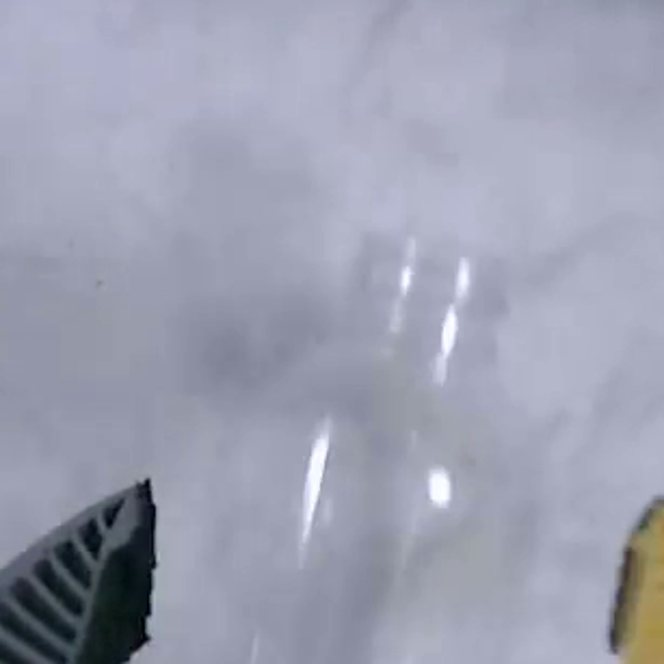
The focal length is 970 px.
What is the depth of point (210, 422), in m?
0.15
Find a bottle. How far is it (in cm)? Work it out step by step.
Position in the image: (370, 535)
Endpoints: (217, 544), (514, 601)
Apparent span = √((514 − 217)² + (601 − 544)²) = 302 px
True span ≈ 4.8 cm
Distance = focal length × true span ÷ apparent span = 970 × 4.8 ÷ 302 = 15.4 cm
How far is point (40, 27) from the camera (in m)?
0.14
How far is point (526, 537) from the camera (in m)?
0.15
